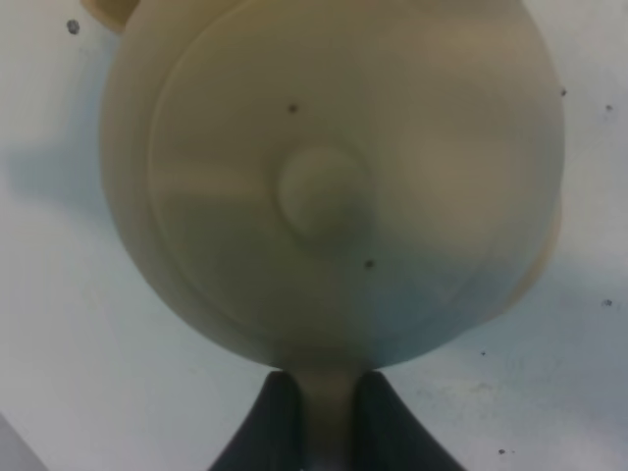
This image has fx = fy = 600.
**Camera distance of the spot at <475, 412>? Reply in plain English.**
The spot at <475, 412> appears at a camera distance of 251 mm.

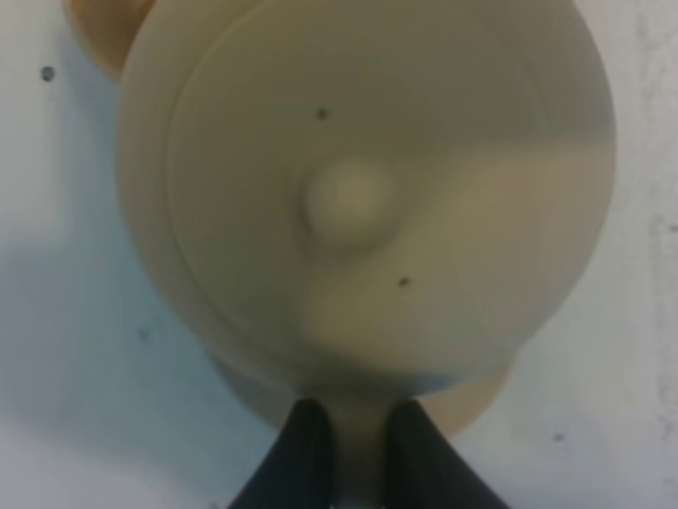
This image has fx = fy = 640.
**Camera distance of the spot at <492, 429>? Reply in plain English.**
The spot at <492, 429> appears at a camera distance of 223 mm.

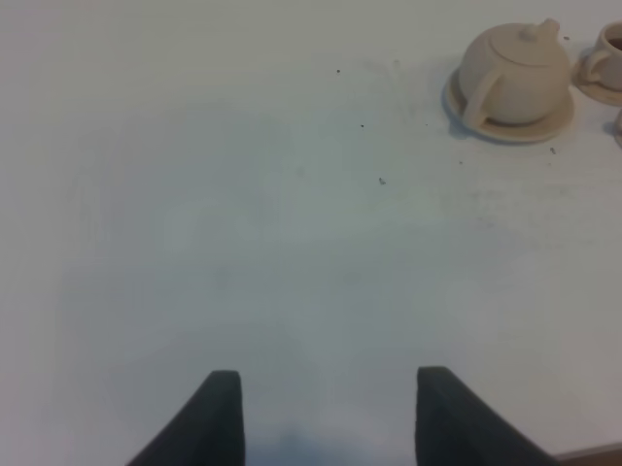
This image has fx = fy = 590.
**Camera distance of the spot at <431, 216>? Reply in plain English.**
The spot at <431, 216> appears at a camera distance of 436 mm.

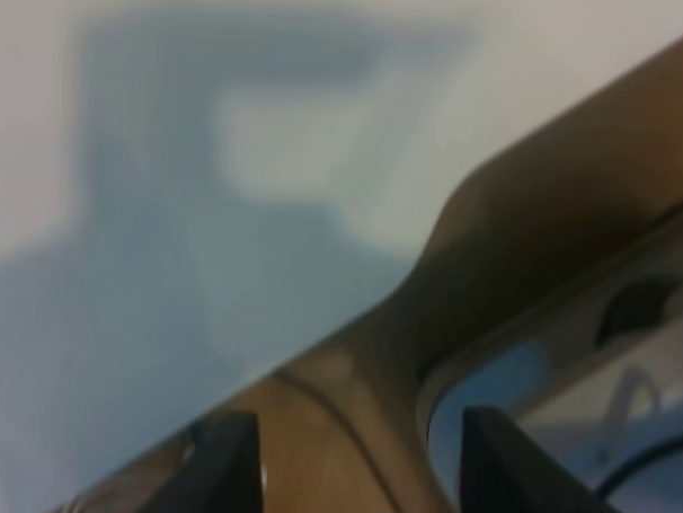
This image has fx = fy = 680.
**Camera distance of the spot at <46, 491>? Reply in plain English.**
The spot at <46, 491> appears at a camera distance of 287 mm.

